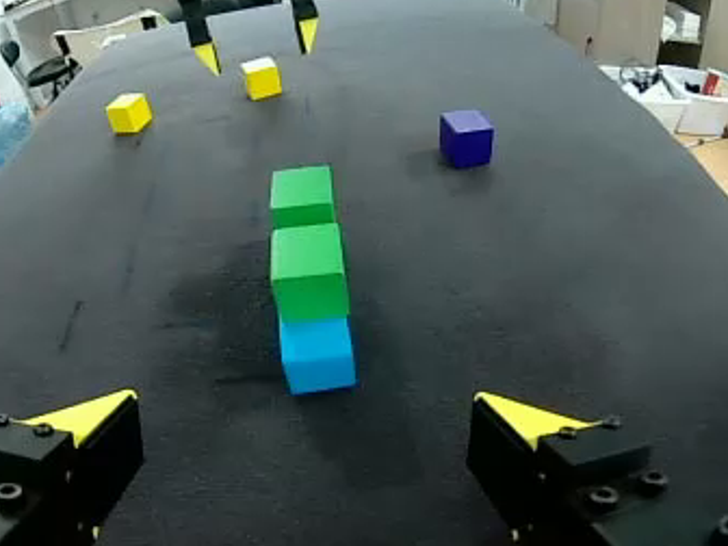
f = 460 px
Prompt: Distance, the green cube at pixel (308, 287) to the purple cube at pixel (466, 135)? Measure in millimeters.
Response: Straight line: 180 mm.

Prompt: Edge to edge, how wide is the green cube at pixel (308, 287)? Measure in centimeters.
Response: 2.9 cm or so.

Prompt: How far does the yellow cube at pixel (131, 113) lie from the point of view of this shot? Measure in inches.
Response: 16.4 in from the camera.

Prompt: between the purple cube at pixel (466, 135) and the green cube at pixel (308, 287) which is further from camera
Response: Looks like the purple cube.

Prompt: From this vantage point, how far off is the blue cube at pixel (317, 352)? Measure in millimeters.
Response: 190 mm.

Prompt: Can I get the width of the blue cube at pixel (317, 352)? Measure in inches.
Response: Best guess: 1.2 in.

